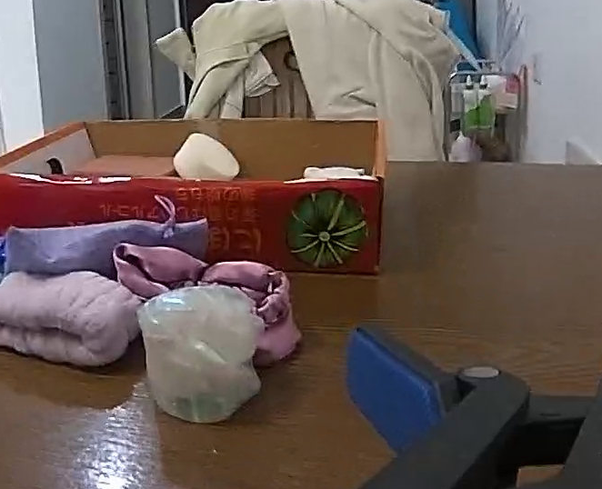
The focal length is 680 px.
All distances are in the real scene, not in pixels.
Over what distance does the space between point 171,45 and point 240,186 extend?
0.942m

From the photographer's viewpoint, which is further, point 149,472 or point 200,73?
point 200,73

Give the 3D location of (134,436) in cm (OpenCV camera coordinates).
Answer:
(-7.6, 9.3, 30.7)

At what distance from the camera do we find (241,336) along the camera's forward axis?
31.6 centimetres

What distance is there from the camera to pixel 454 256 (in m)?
0.512

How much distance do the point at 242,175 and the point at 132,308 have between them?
0.338 metres

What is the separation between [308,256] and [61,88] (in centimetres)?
291.4

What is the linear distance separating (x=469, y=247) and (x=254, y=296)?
0.222 meters

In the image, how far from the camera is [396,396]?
0.119 metres

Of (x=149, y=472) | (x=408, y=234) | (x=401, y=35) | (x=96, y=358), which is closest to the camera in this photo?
(x=149, y=472)

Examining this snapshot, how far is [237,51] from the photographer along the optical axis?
125.6 centimetres

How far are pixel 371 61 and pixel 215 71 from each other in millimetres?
297

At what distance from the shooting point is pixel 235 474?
0.934 ft

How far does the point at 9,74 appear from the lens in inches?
110.71

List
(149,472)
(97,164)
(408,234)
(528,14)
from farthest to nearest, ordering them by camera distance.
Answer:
(528,14) → (97,164) → (408,234) → (149,472)

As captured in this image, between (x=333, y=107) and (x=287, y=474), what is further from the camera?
(x=333, y=107)

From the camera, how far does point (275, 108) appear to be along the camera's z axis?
128.8 cm

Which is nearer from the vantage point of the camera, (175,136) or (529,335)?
(529,335)

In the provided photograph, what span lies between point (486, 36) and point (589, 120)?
1425 mm

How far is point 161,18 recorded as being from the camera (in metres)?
4.441

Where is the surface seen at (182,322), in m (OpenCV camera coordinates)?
(-0.054, 0.036, 0.308)

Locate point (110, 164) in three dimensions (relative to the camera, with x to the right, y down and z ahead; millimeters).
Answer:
(-192, -81, 662)

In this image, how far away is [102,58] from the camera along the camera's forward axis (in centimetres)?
355.8
